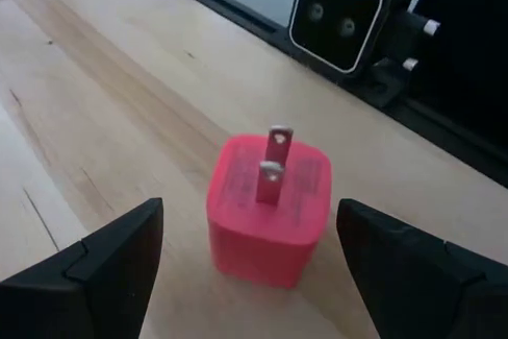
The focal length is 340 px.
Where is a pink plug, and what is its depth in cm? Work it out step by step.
Pixel: (270, 209)
Edges: (208, 190), (328, 219)
Apparent span = √((328 − 208)² + (219 − 190)²) = 123 px
Real span ≈ 3.7 cm
Distance = focal length × real span ÷ apparent span = 340 × 3.7 ÷ 123 = 10.2 cm
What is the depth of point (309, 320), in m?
0.119
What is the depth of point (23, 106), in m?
0.201
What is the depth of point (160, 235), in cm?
10.0
